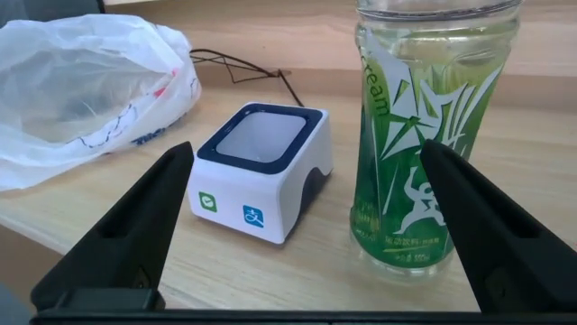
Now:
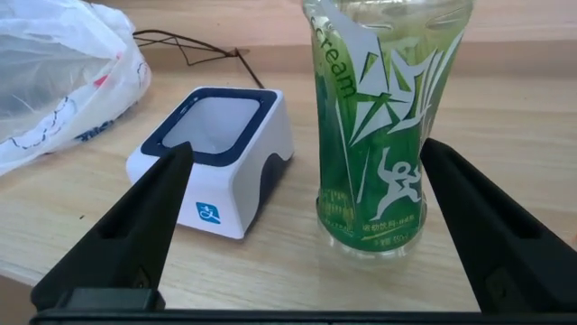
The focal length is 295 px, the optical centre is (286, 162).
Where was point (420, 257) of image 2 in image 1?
[453, 278]
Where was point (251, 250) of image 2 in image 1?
[289, 255]
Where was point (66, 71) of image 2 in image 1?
[126, 82]
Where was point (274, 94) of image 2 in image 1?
[320, 113]
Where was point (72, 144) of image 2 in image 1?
[129, 147]
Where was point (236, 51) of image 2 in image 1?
[279, 71]
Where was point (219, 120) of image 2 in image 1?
[268, 133]
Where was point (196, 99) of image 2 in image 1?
[247, 113]
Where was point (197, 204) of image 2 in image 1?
[244, 207]
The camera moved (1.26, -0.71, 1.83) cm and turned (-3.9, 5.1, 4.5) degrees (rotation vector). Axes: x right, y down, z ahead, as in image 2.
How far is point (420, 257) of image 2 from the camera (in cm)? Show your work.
In image 1: (453, 278)
Lens distortion: small
Corrected for the turn = (453, 278) rotated by (3.9, -5.1, -4.5) degrees = (424, 239)
Shift in y = 239 - 257 = -18 px
Pixels from centre = 239 - 162 = 77 px
Depth = (focal length · move down - pixels from centre · move ahead) / shift = (295 · (-0.71) - 77 · 1.83) / (-18) = (-209.45 - 140.91) / (-18) = -350.36 / (-18) = 19.5 cm
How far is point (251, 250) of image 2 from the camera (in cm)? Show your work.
In image 1: (289, 255)
Lens distortion: small
Corrected for the turn = (289, 255) rotated by (3.9, -5.1, -4.5) degrees = (269, 234)
Shift in x = 269 - 251 = 18 px
Pixels from centre = 269 - 286 = -17 px
Depth = (focal length · move right - pixels from centre · move ahead) / shift = (295 · 1.26 - (-17) · 1.83) / 18 = (371.7 - (-31.11)) / 18 = 402.81 / 18 = 22.4 cm
